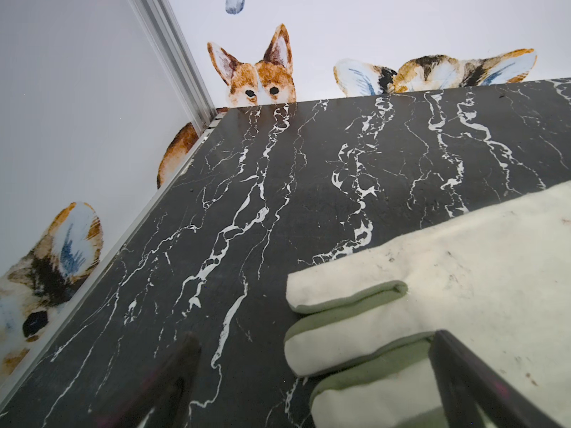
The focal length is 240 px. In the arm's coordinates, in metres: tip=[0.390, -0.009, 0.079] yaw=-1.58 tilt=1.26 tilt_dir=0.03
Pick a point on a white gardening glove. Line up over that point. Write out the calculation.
White gardening glove: pixel (540, 275)
Spot straight below the gripper: (330, 379)
Gap right in the picture ≈ 0.142 m
Gap up in the picture ≈ 0.051 m
Picture right, in the arm's axes = (cos(yaw), sin(yaw)) = (cos(-1.58), sin(-1.58)) = (-0.009, -1.000)
Picture up, in the arm's axes = (-sin(yaw), cos(yaw)) = (1.000, -0.009)
Move = gap right × picture right + gap up × picture up = 0.142 × (-0.009, -1.000) + 0.051 × (1.000, -0.009) = (0.050, -0.142) m
New position = tip + move = (0.390, -0.009) + (0.050, -0.142) = (0.440, -0.151) m
Length of the move = √(0.050² + (-0.142)²) = 0.151 m
Lined up before the move (within 0.02 m)? 0.151 ≥ 0.02, so no
